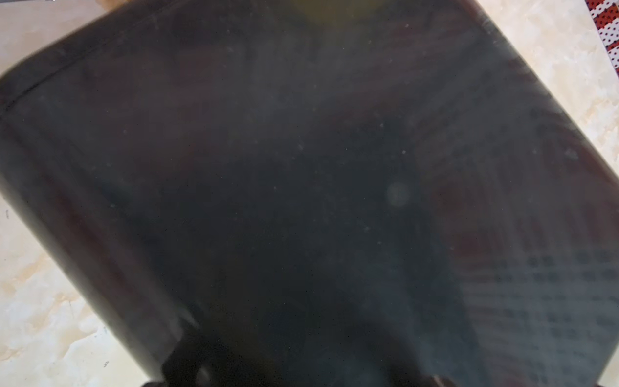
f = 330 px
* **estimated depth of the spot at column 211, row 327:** 8 cm
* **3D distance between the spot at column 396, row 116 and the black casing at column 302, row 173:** 4 cm
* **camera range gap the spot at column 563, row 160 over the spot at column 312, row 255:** 5 cm
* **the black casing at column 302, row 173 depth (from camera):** 11 cm
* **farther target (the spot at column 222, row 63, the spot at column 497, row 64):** the spot at column 497, row 64
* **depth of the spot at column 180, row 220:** 9 cm
